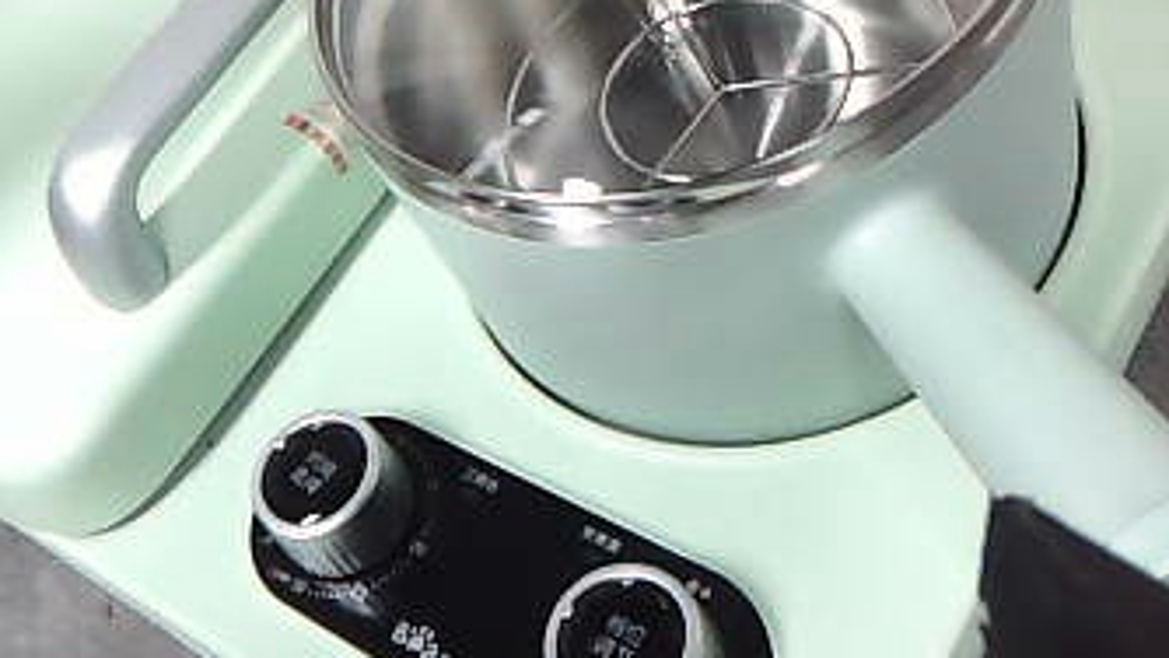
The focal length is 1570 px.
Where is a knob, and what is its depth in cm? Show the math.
Position in the image: (330, 495)
Edge pixels: (277, 440), (391, 553)
Span in the image = sqrt((391 - 277)^2 + (553 - 440)^2) = 161 px
Actual span: about 3.7 cm
Distance = focal length * actual span / span in the image = 1570 * 3.7 / 161 = 36.1 cm
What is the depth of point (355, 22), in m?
0.345
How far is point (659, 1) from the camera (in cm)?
34.3
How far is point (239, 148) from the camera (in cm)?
40.1
